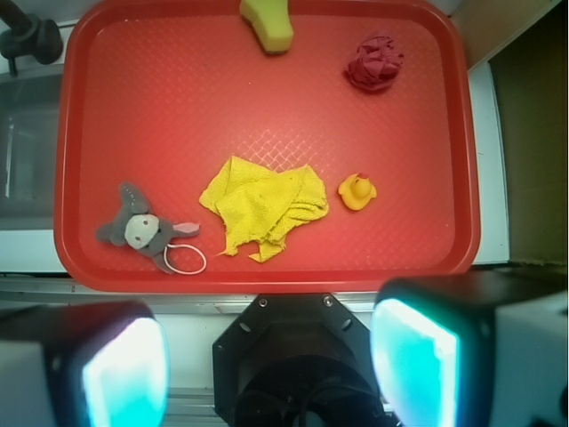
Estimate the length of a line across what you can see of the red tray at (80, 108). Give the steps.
Real size: about 41.2 cm
Edge pixels: (58, 147), (474, 147)
Size in pixels = 474 - 58 = 416 px
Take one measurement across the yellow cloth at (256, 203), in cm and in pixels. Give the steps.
Real size: about 9.4 cm
Edge pixels: (226, 228), (305, 164)
Size in pixels = sqrt((305 - 226)^2 + (228 - 164)^2) = 102 px
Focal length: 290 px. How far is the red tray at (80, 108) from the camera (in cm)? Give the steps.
Depth = focal length * real size / size in pixels = 290 * 41.2 / 416 = 28.7 cm
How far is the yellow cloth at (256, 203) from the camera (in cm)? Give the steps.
Depth = focal length * real size / size in pixels = 290 * 9.4 / 102 = 26.7 cm
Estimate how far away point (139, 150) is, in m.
0.286
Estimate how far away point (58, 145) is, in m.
0.271
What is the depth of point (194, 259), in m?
0.278
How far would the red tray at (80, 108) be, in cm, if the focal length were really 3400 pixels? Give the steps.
Depth = focal length * real size / size in pixels = 3400 * 41.2 / 416 = 336.7 cm
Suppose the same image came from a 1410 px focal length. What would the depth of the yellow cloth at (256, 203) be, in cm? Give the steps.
Depth = focal length * real size / size in pixels = 1410 * 9.4 / 102 = 129.9 cm
